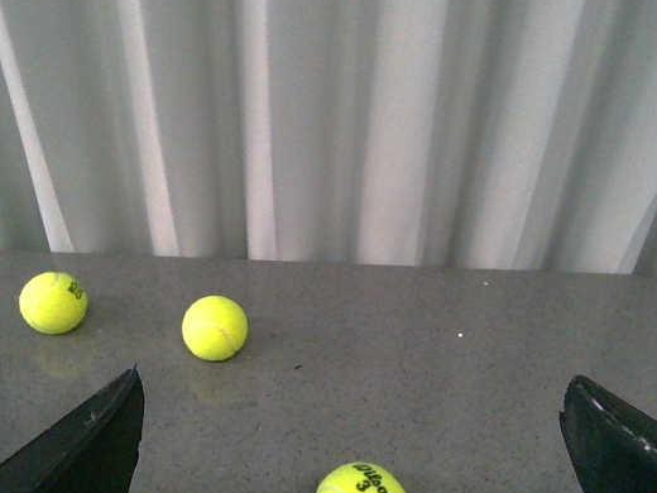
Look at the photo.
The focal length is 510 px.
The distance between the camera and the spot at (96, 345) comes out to 538 mm.
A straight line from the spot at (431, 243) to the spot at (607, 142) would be 258 mm long.
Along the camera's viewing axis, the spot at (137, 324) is 577 mm out.
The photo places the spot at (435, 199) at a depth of 705 mm.
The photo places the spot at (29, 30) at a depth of 578 mm.
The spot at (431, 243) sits 743 mm from the camera.
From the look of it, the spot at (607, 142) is 675 mm from the camera.
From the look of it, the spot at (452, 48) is 606 mm from the camera.
